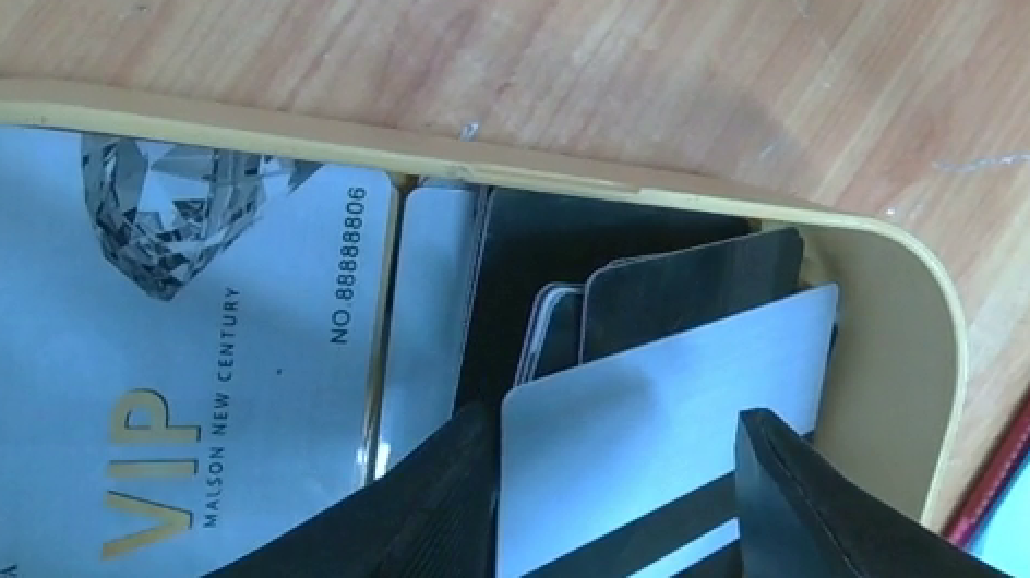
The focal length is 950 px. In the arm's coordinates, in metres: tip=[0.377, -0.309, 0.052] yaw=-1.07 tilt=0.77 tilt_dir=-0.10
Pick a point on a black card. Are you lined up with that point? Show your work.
Black card: pixel (668, 293)
Going straight down, the gripper lands at: (609, 399)
Offset right in the image ~ 0.013 m
Offset up in the image ~ 0.015 m
Image right, in the arm's axes = (cos(yaw), sin(yaw)) = (cos(-1.07), sin(-1.07)) = (0.480, -0.877)
Image up, in the arm's axes = (-sin(yaw), cos(yaw)) = (0.877, 0.480)
Move = offset right * image right + offset up * image up = 0.013 * (0.480, -0.877) + 0.015 * (0.877, 0.480) = (0.019, -0.004) m
New position = tip + move = (0.377, -0.309) + (0.019, -0.004) = (0.396, -0.313) m
Distance to move = sqrt(0.019**2 + (-0.004)**2) = 0.019 m
Lined up (within 0.02 m)? 0.019 < 0.02, so yes
